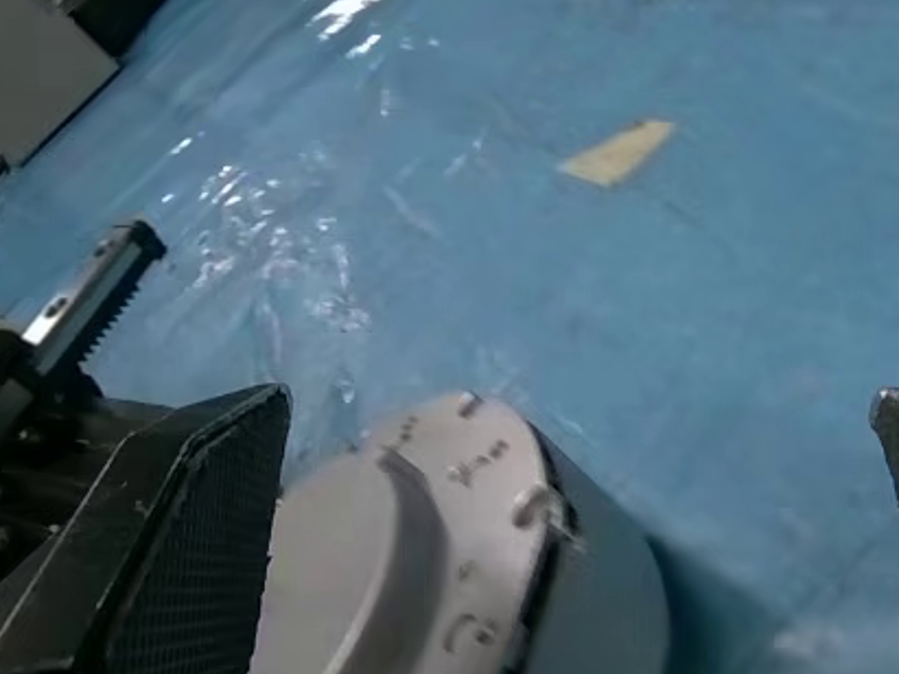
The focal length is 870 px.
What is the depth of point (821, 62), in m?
0.209
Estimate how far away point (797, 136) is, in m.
0.197
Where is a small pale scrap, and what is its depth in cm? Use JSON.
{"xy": [613, 158], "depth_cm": 23.3}
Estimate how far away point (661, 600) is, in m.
0.131
